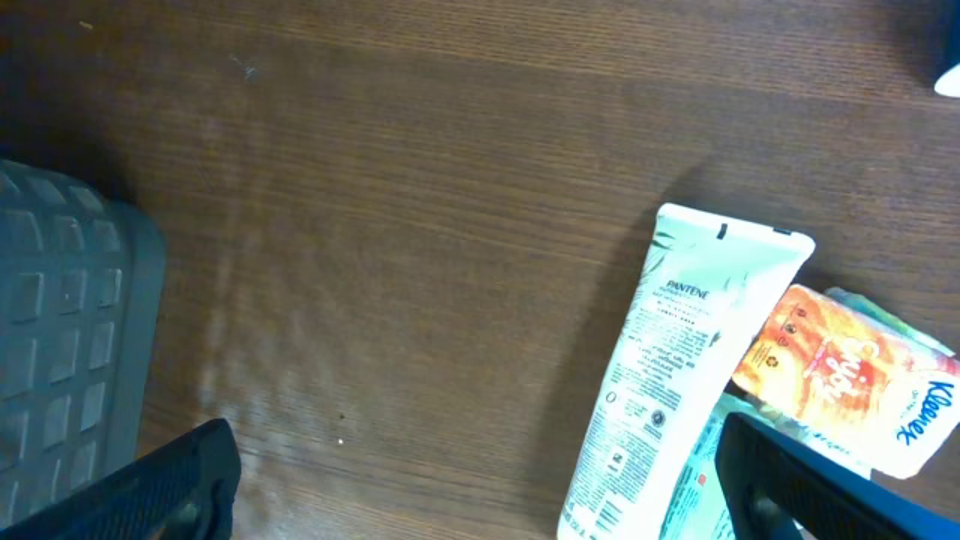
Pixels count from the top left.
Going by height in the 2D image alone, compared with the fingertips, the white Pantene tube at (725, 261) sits higher.
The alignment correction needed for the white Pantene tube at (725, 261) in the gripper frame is 116 millimetres right and 25 millimetres down.
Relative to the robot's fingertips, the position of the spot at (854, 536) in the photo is lower.
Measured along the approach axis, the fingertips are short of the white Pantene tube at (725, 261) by 138 millimetres.
